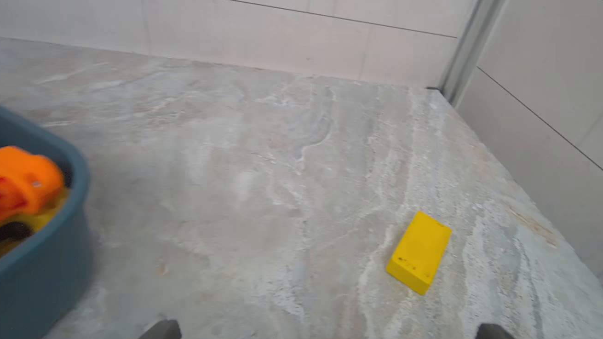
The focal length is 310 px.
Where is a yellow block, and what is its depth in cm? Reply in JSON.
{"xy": [414, 262], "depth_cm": 22.2}
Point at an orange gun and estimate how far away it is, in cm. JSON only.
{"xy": [15, 185], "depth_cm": 13.9}
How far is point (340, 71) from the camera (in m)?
0.494
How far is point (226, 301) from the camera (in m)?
0.191
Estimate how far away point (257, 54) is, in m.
0.457
